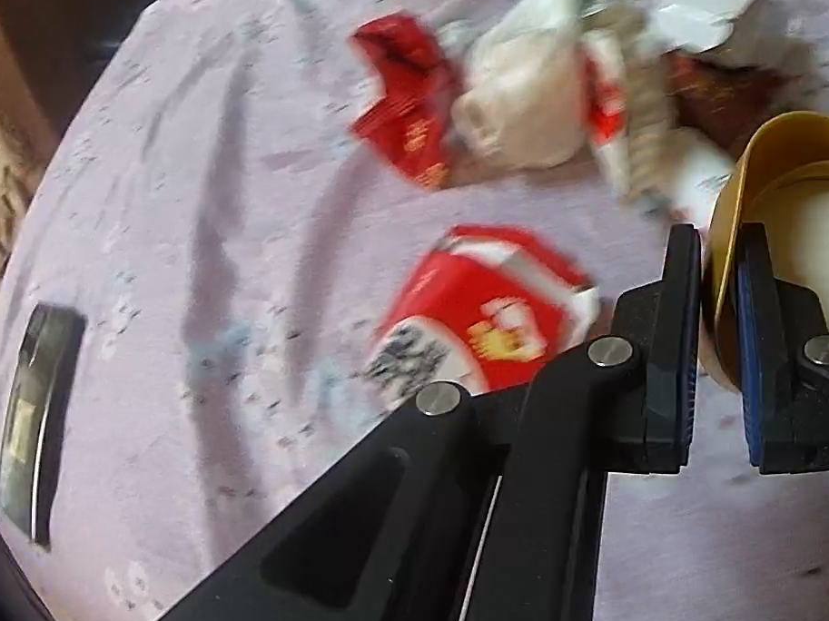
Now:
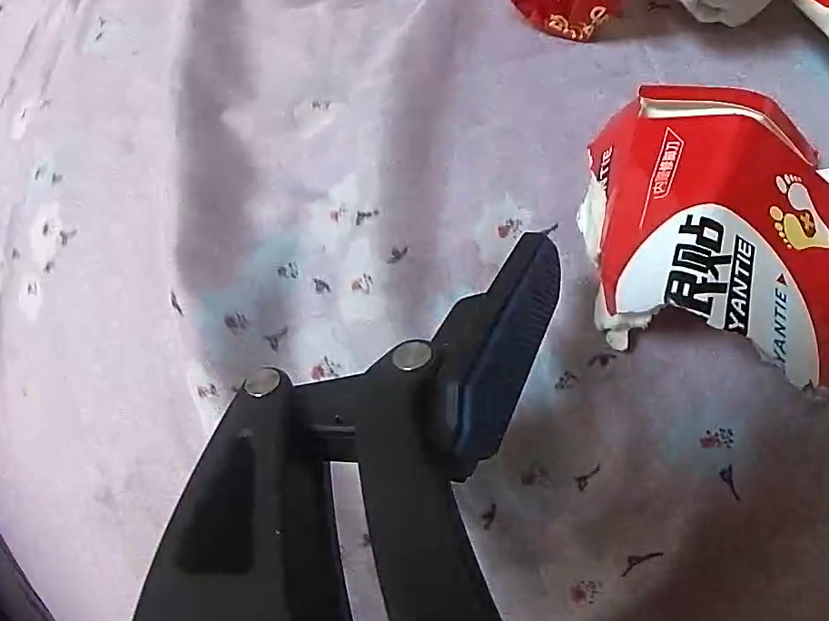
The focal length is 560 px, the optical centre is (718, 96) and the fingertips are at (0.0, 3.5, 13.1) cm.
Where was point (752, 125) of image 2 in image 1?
[475, 263]
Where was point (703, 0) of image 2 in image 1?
[490, 156]
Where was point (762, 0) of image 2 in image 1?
[563, 143]
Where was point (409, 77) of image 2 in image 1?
[317, 223]
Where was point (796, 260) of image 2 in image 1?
[487, 367]
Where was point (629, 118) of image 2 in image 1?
[431, 252]
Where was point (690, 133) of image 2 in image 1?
[439, 268]
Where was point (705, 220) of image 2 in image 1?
[412, 329]
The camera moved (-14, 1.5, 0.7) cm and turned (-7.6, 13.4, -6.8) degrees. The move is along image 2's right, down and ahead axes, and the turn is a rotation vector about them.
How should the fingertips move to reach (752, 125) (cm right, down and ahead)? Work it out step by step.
Match in image 1: (475, 263)
Lens distortion: too large to triangulate
Depth by eye ~ 15.2 cm
Right of the camera = (x - centre x) * depth / focal length = (752 - 718) * 15.2 / 560 = 0.9 cm
Down from the camera = (y - centre y) * depth / focal length = (125 - 96) * 15.2 / 560 = 0.8 cm
From the fingertips = (right, down, depth) - fingertips = (0.9, 0.8, 15.2) - (0.0, 3.5, 13.1) = (0.9, -2.7, 2.1) cm
Would the fingertips close on that exact spot? no
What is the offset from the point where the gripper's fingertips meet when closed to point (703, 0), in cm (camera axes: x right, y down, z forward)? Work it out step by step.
Match in image 1: (490, 156)
Lens distortion: small
Without the rotation = (490, 156) rotated by (7.6, -13.4, 6.8) degrees = (317, 45)
Disparity in x = 317 - 703 = -386 px
Pixels from centre = 317 - 718 = -401 px
Depth = (focal length * move right - pixels from centre * move ahead) / disparity = (560 * (-14) - (-401) * 0.7) / (-386) = (-7840 - (-280.7)) / (-386) = -7559.3 / (-386) = 19.6 cm
Right of the camera = (x - centre x) * depth / focal length = (703 - 718) * 19.6 / 560 = -0.5 cm
Down from the camera = (y - centre y) * depth / focal length = (0 - 96) * 19.6 / 560 = -3.4 cm
From the fingertips = (right, down, depth) - fingertips = (-0.5, -3.4, 19.6) - (0.0, 3.5, 13.1) = (-0.5, -6.9, 6.5) cm
Would the fingertips close on that exact spot? no
